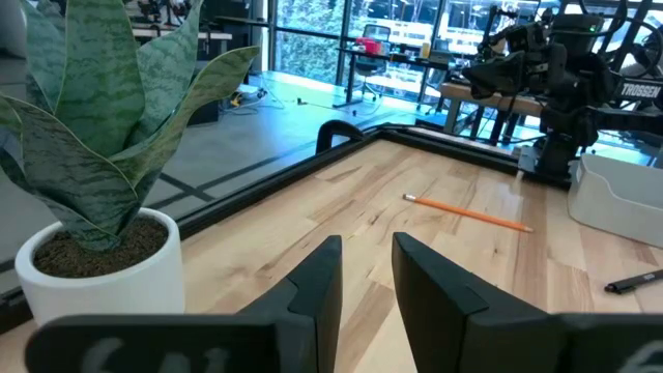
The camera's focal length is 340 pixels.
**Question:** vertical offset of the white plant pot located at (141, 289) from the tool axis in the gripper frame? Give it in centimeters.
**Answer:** down 7.9 centimeters

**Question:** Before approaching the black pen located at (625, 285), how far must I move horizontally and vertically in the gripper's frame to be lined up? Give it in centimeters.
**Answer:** right 31.6 centimeters, then down 17.3 centimeters

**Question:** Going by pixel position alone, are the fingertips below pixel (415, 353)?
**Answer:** no

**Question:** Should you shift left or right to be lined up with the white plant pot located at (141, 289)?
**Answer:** left

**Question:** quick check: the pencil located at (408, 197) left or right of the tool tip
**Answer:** right

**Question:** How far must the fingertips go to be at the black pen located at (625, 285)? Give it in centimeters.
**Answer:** 42.2 centimeters

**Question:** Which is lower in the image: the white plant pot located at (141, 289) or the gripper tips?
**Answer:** the white plant pot located at (141, 289)

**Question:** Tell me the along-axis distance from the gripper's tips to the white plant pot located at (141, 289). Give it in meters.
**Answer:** 0.084 meters

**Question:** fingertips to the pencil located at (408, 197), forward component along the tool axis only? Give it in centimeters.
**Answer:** 39.1 centimeters

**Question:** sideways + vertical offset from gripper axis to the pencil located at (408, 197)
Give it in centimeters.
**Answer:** right 10.3 centimeters, then down 13.3 centimeters

